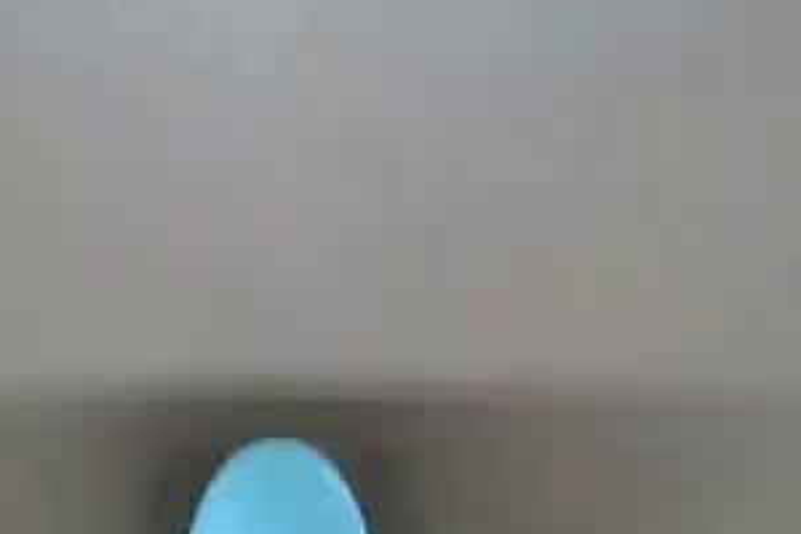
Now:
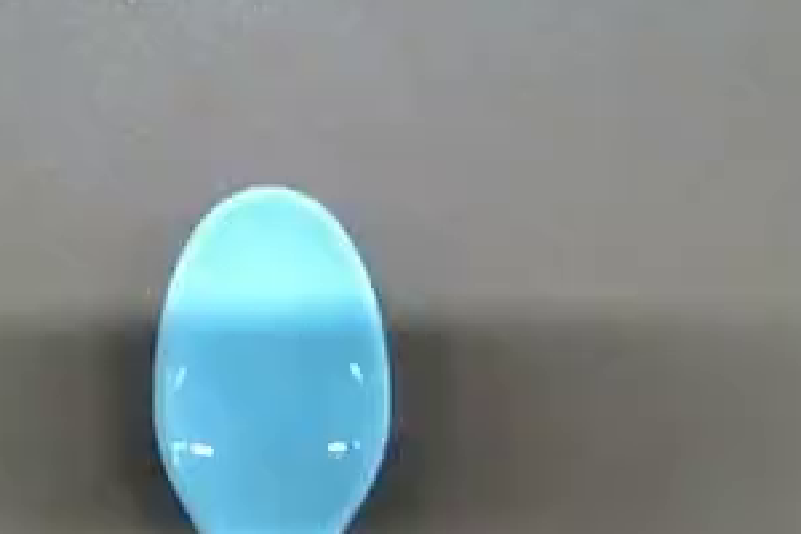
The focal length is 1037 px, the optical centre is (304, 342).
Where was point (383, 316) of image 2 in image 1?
out of view
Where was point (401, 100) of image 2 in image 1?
[378, 379]
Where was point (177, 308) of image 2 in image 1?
out of view
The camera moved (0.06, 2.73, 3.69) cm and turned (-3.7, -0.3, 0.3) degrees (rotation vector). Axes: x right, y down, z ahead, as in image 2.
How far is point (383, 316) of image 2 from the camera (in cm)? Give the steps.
Match in image 1: out of view, so can't triangulate
Estimated depth ≈ 14.4 cm
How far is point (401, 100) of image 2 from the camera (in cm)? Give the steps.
Match in image 1: (378, 379)
Lens distortion: small
Without the rotation = (378, 379) rotated by (3.7, 0.3, -0.3) degrees = (383, 312)
Disparity in y = 312 - 100 = 212 px
Pixels from centre = 312 - 342 = -30 px
Depth = (focal length × move down - pixels from centre × move ahead) / disparity = (1037 × 2.73 - (-30) × 3.69) / 212 = (2831.01 - (-110.7)) / 212 = 2941.71 / 212 = 13.9 cm
